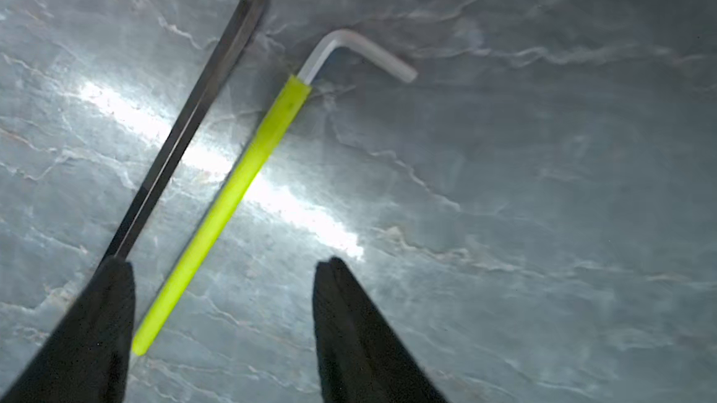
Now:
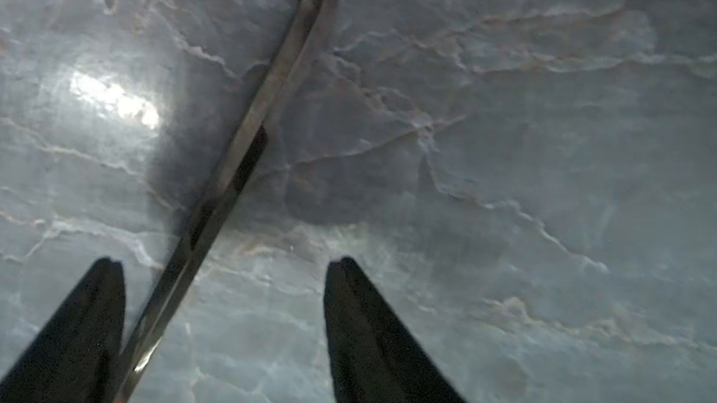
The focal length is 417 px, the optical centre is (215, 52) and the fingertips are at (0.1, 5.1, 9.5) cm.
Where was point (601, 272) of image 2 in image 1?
[455, 210]
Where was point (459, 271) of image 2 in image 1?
[355, 204]
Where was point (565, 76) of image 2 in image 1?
[424, 61]
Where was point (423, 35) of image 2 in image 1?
[327, 26]
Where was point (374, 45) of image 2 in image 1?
[293, 31]
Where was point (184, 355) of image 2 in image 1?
[151, 263]
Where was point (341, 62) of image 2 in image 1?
[271, 42]
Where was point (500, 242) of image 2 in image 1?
[383, 183]
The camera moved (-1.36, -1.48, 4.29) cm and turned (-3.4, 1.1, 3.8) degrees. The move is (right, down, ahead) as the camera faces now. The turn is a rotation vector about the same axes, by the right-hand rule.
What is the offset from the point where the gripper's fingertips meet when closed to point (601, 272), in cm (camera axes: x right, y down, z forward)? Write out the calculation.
Match in image 1: (455, 210)
Lens distortion: small
With the camera's turn undone = (455, 210) rotated by (3.4, -1.1, -3.8) degrees = (449, 165)
Shift in x = 449 - 601 = -152 px
Pixels from centre = 449 - 215 = 234 px
Depth = (focal length * move right - pixels from centre * move ahead) / shift = (417 * (-1.36) - 234 * 4.29) / (-152) = (-567.12 - 1003.86) / (-152) = -1570.98 / (-152) = 10.3 cm
Right of the camera: about 9.5 cm
Down from the camera: about 5.1 cm
Offset = (right, down, depth) - fingertips = (9.5, 5.1, 10.3) - (0.1, 5.1, 9.5) = (9.4, 0.0, 0.8) cm
Between the fingers? no
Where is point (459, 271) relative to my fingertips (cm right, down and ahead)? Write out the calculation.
Match in image 1: (355, 204)
Lens distortion: small
With the camera's turn undone = (355, 204) rotated by (3.4, -1.1, -3.8) degrees = (352, 167)
Shift in x = 352 - 459 = -107 px
Pixels from centre = 352 - 215 = 137 px
Depth = (focal length * move right - pixels from centre * move ahead) / shift = (417 * (-1.36) - 137 * 4.29) / (-107) = (-567.12 - 587.73) / (-107) = -1154.85 / (-107) = 10.8 cm
Right of the camera: about 6.3 cm
Down from the camera: about 5.3 cm
Offset = (right, down, depth) - fingertips = (6.3, 5.3, 10.8) - (0.1, 5.1, 9.5) = (6.2, 0.2, 1.3) cm
Between the fingers? no
